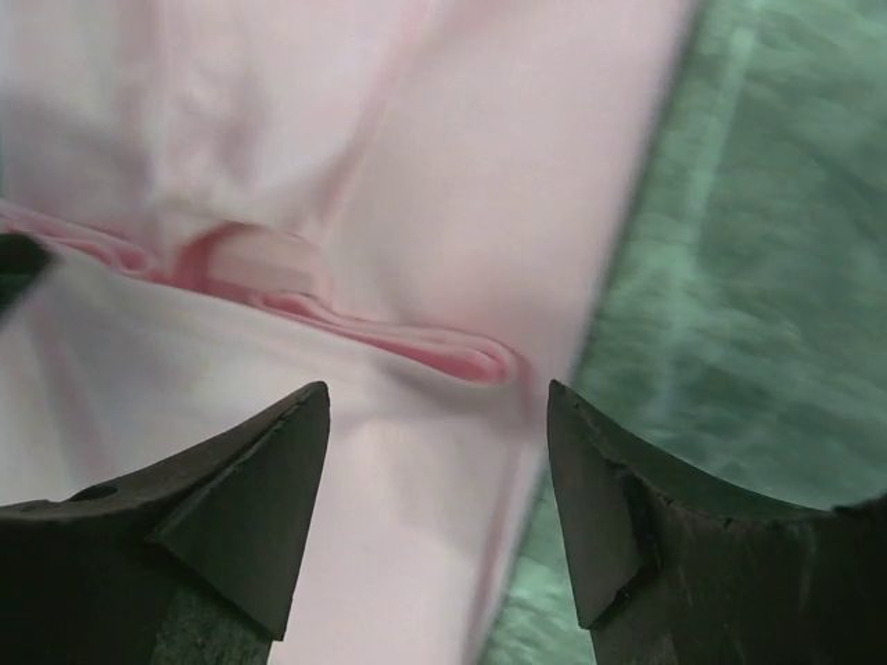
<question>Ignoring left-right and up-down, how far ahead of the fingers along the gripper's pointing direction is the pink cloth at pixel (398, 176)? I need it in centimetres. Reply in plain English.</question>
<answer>The approach-axis offset between the TCP and the pink cloth at pixel (398, 176) is 6.6 cm.</answer>
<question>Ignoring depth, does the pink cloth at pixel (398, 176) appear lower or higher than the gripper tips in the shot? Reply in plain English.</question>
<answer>In the shot, the pink cloth at pixel (398, 176) appears higher than the gripper tips.</answer>
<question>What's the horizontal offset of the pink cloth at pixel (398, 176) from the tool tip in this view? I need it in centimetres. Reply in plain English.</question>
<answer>The side offset from the fingertips to the pink cloth at pixel (398, 176) works out to 1.3 cm to the left.</answer>
